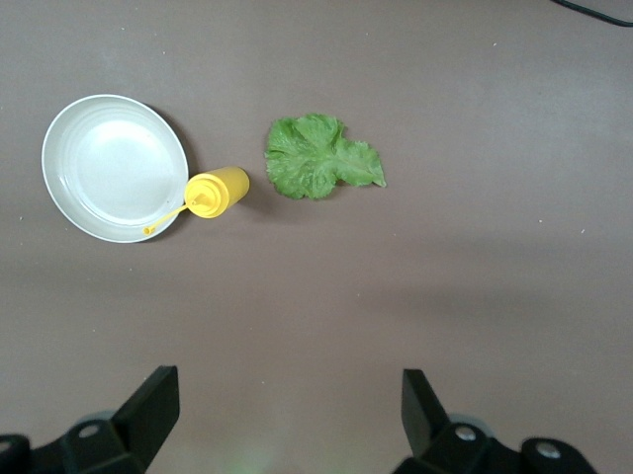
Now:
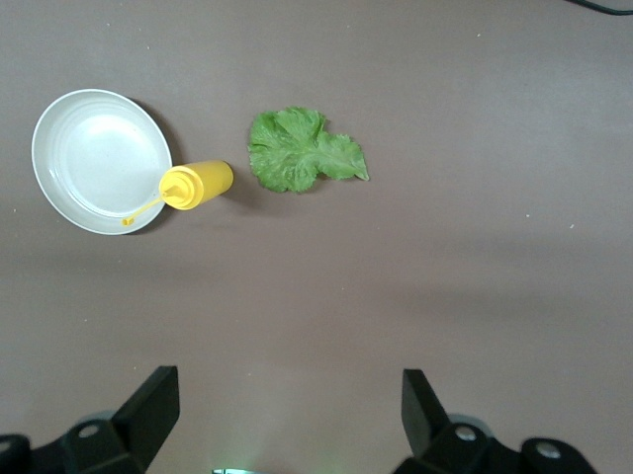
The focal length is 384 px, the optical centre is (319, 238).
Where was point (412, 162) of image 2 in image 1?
[429, 168]
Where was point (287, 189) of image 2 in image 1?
[304, 195]
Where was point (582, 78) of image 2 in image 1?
[593, 87]
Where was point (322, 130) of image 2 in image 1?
[341, 137]
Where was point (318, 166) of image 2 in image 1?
[337, 173]
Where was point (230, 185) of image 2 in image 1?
[247, 191]
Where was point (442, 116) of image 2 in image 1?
[458, 123]
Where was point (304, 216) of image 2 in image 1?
[320, 223]
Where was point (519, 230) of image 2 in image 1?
[532, 235]
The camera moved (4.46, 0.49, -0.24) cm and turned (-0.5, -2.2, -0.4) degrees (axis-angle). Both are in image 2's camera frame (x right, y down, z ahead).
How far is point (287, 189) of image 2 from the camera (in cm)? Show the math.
Same point in image 1: (304, 195)
Lens distortion: small
Without the rotation = (304, 195) rotated by (0.5, 2.2, 0.4) degrees = (319, 192)
Disparity in x = 319 − 287 = 32 px
Pixels from centre = 319 − 319 = 0 px
Depth = (focal length × move right − pixels from centre × move ahead) ÷ disparity = (384 × 4.46 − 0 × (-0.24)) ÷ 32 = (1712.64 − 0) ÷ 32 = 1712.64 ÷ 32 = 53.5 cm
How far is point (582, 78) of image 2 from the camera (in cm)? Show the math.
Same point in image 1: (593, 87)
Lens distortion: small
Without the rotation = (593, 87) rotated by (0.5, 2.2, 0.4) degrees = (618, 81)
Disparity in x = 618 − 582 = 36 px
Pixels from centre = 618 − 319 = 299 px
Depth = (focal length × move right − pixels from centre × move ahead) ÷ disparity = (384 × 4.46 − 299 × (-0.24)) ÷ 36 = (1712.64 − (-71.76)) ÷ 36 = 1784.4 ÷ 36 = 49.6 cm
